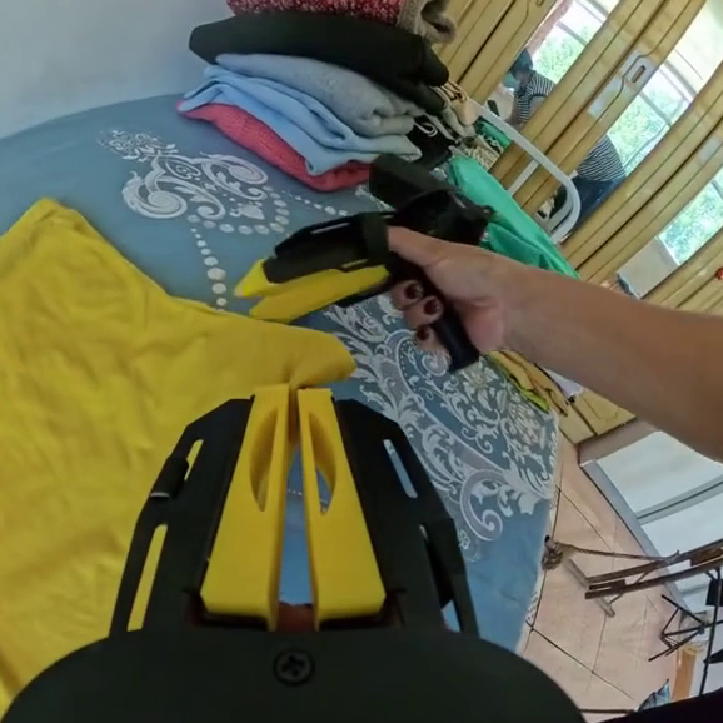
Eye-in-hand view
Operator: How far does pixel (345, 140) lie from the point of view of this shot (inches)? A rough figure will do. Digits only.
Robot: 22
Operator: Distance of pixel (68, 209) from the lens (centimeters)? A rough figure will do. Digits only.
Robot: 32
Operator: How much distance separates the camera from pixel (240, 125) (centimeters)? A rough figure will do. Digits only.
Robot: 56
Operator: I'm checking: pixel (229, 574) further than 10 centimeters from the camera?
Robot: no
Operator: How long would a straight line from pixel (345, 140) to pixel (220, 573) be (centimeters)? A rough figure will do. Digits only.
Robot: 65
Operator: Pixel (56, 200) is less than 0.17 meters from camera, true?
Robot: no
